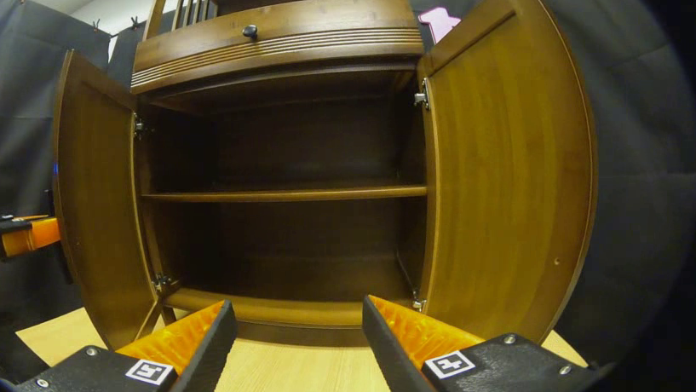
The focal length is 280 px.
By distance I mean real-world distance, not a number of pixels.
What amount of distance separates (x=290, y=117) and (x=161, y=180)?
0.47 meters

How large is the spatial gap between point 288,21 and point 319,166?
52.6cm

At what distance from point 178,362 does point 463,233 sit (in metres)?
0.33

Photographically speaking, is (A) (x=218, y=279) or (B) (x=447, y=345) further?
(A) (x=218, y=279)

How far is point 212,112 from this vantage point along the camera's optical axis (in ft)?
2.45

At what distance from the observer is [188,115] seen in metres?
0.66

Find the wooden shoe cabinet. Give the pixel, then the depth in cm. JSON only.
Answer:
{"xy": [285, 45], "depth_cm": 39.8}

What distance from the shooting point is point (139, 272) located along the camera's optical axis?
416 mm

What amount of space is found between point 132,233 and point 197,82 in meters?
0.37

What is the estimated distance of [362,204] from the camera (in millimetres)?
881

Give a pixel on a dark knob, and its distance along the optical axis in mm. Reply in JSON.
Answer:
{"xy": [250, 31], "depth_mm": 373}

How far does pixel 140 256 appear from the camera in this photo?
1.419ft

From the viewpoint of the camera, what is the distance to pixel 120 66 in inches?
34.00

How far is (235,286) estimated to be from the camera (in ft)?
2.15

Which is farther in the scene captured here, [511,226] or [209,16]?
[209,16]

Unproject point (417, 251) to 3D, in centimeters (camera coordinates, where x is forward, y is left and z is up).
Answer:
(54.0, -14.7, -12.9)

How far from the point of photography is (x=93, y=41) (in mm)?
684

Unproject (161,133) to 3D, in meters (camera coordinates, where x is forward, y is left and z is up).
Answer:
(0.529, 0.445, 0.169)
